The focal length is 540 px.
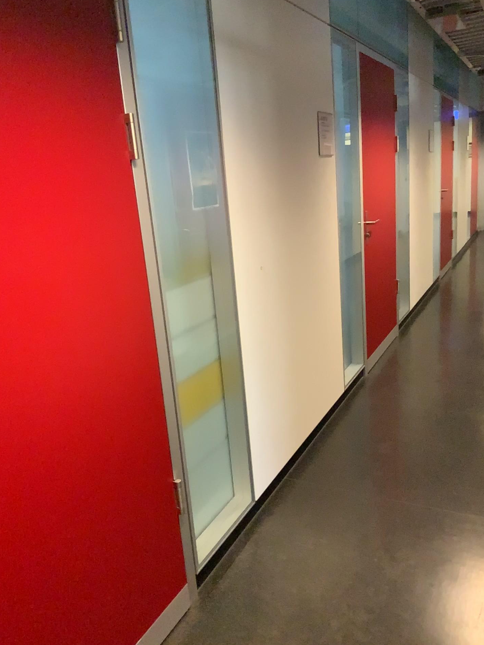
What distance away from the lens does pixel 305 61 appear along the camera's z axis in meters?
2.57

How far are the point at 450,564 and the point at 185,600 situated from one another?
37.8 inches

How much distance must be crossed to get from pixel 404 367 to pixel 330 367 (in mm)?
1004

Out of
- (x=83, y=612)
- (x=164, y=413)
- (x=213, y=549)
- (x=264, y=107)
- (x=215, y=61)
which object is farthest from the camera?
(x=264, y=107)

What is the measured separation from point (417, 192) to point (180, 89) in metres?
3.62

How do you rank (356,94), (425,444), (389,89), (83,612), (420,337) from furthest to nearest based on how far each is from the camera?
(420,337) > (389,89) > (356,94) > (425,444) > (83,612)

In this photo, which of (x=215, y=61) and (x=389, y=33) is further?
(x=389, y=33)

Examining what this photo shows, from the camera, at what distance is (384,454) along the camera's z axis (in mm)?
2766

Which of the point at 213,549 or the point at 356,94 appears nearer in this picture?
the point at 213,549

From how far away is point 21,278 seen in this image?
1.21 m

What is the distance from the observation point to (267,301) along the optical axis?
238cm

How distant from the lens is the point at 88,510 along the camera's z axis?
4.73 feet

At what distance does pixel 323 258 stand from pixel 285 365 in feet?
2.33

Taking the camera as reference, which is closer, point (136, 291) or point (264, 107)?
point (136, 291)

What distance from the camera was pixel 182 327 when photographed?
6.45 feet

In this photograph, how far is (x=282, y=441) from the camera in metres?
2.60

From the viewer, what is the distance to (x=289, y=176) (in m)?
2.50

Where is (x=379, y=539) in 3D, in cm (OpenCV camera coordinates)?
(54, 85, 214)

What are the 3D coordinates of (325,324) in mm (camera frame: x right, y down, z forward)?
(468, 11, 3033)

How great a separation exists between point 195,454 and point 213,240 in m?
0.83

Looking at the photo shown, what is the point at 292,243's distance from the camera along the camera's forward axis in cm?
256

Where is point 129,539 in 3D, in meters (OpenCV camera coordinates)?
(-0.33, 0.64, 1.60)

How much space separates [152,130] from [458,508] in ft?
6.29
